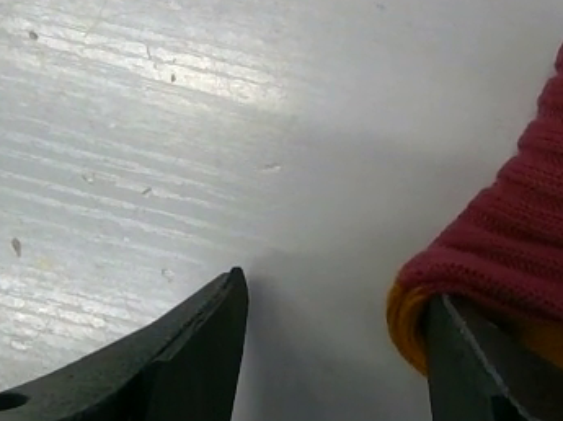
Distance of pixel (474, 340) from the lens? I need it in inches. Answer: The depth is 3.9 inches.
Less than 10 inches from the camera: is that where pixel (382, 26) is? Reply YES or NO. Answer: YES.
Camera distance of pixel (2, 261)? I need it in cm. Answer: Around 16.3 centimeters.
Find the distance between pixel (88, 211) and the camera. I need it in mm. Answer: 162 millimeters or so.
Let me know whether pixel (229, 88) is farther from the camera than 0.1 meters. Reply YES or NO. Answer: YES.
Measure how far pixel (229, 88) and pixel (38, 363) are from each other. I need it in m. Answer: Roughly 0.082 meters.
